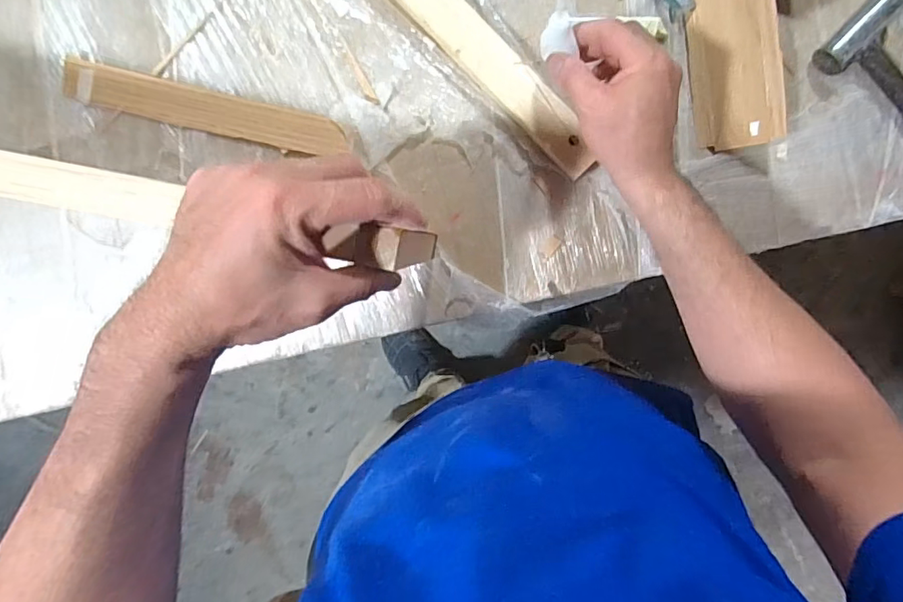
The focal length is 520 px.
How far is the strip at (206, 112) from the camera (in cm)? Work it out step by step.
Endpoints: (62, 77), (351, 144)
Real size: about 26.7 cm
Size in pixels = sqrt((351 - 62)^2 + (144 - 77)^2) = 297 px
Distance = focal length * real size / size in pixels = 520 * 26.7 / 297 = 46.7 cm
